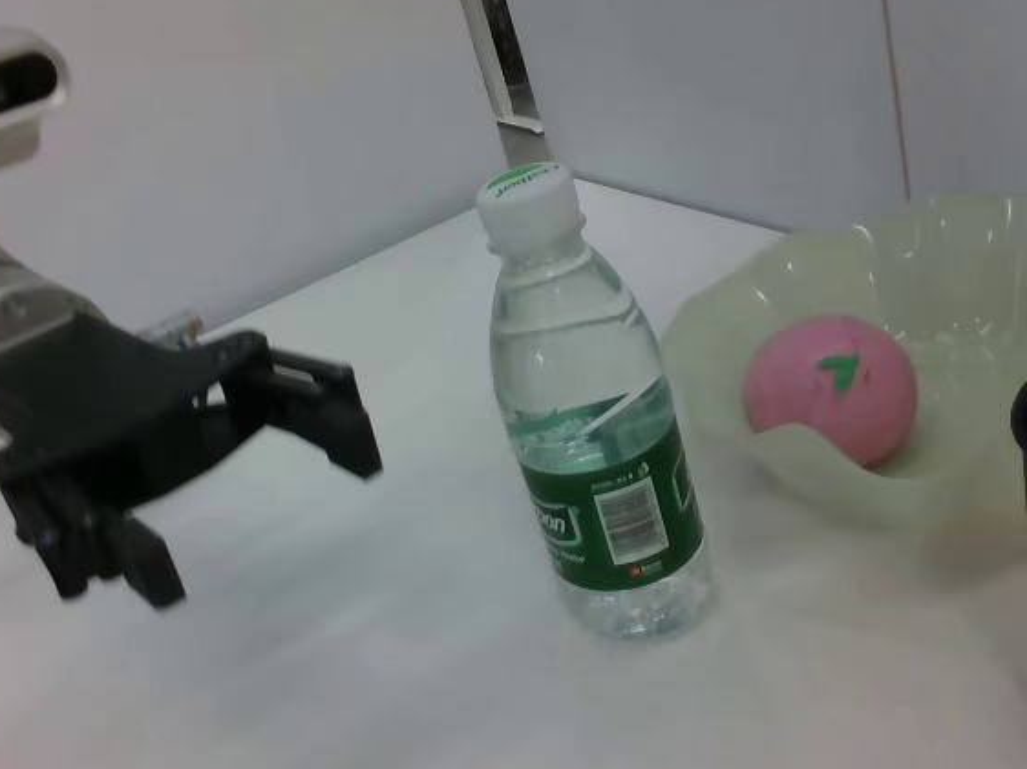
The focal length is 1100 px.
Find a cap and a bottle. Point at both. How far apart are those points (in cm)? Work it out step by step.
Cap: at (529, 207), depth ≈ 35.1 cm
Bottle: at (582, 389), depth ≈ 37.4 cm
Offset across the image ≈ 6.1 cm
Depth offset = 37.4 - 35.1 = 2.3 cm
Distance = √(offset across the image² + depth offset²) = √(6.1² + 2.3²) = 6.5 cm
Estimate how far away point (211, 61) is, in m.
0.812
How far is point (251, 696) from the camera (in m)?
0.470
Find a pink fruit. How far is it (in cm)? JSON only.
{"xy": [834, 373], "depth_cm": 44.7}
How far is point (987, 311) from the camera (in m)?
0.522
